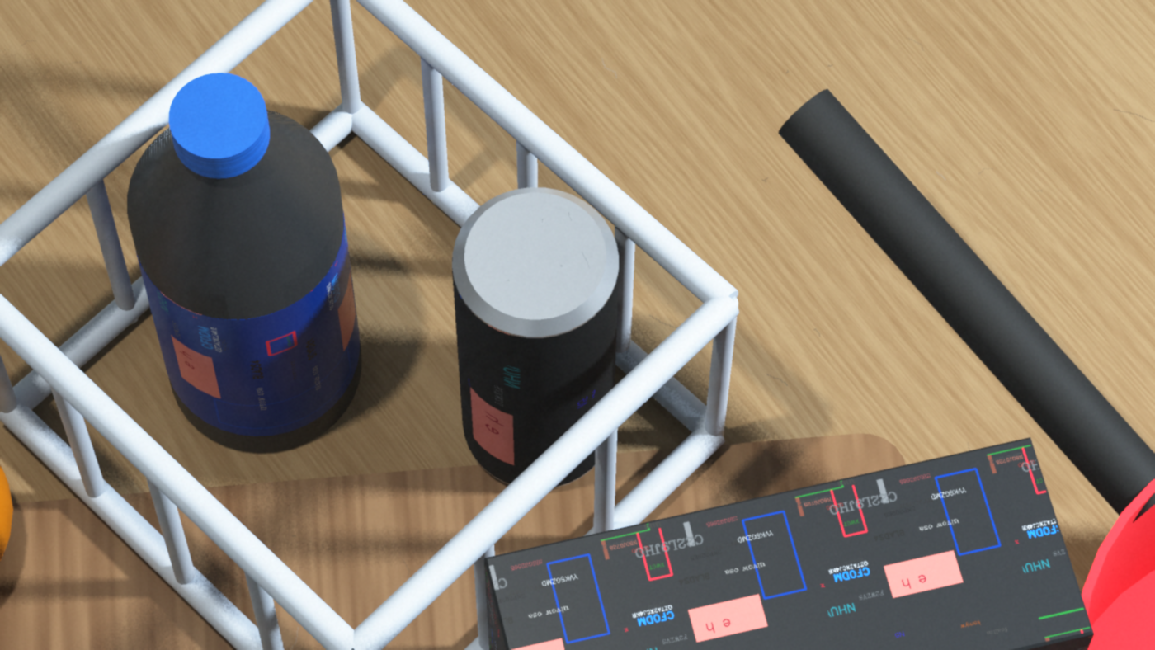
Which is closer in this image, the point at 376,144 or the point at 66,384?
the point at 66,384

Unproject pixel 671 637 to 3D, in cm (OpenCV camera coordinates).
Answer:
(2.6, 8.6, 91.4)

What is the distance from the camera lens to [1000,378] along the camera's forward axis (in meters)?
1.082

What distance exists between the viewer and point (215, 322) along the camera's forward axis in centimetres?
107.5

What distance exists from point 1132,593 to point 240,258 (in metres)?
0.333

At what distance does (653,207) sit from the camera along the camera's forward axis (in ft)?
3.985

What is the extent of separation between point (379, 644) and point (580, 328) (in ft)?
0.390

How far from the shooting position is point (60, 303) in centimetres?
119.7

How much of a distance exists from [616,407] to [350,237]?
0.192 meters

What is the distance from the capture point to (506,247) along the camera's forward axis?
1056mm

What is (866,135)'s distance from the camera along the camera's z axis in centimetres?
109.4

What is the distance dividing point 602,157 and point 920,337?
0.442 ft

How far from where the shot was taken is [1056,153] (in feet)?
4.019

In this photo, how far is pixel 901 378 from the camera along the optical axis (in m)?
1.186

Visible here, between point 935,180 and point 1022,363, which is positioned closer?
point 1022,363

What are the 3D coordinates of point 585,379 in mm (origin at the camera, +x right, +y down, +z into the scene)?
(3, 18, 1090)
